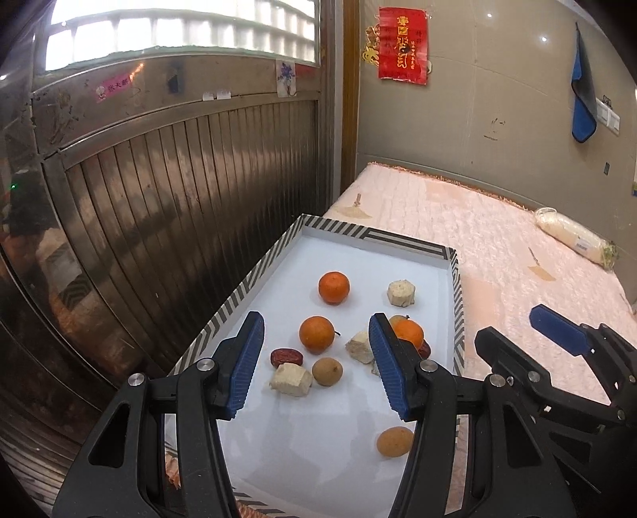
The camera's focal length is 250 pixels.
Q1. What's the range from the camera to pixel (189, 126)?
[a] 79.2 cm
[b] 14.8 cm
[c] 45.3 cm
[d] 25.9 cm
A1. [d] 25.9 cm

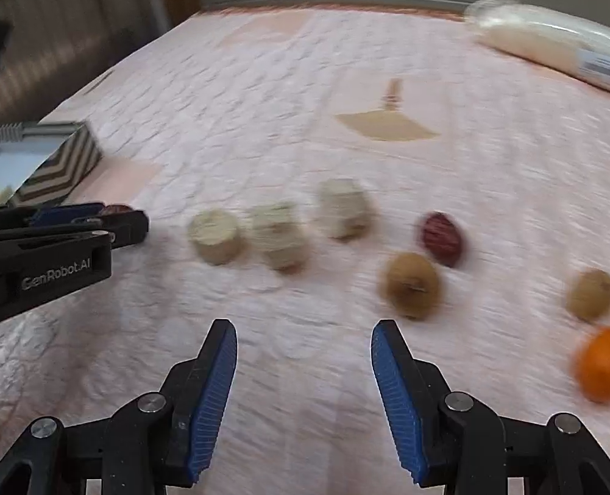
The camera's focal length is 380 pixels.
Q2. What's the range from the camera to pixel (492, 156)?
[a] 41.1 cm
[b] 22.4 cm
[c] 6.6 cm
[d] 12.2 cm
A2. [b] 22.4 cm

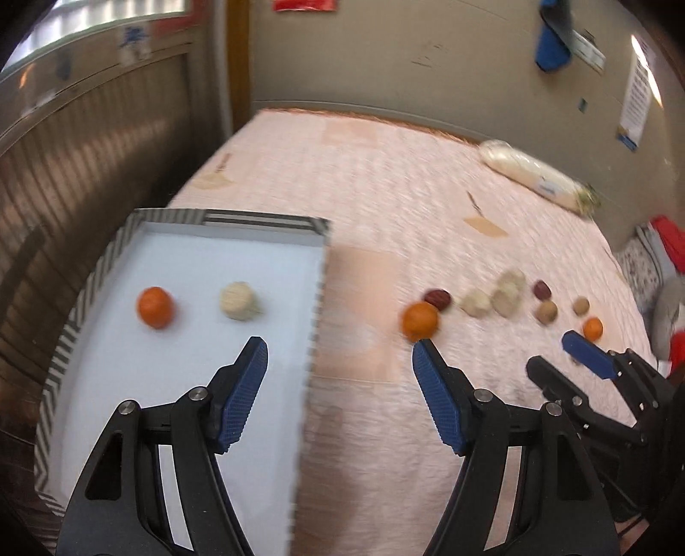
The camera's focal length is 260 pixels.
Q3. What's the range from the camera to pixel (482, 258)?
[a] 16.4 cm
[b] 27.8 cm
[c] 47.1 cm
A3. [b] 27.8 cm

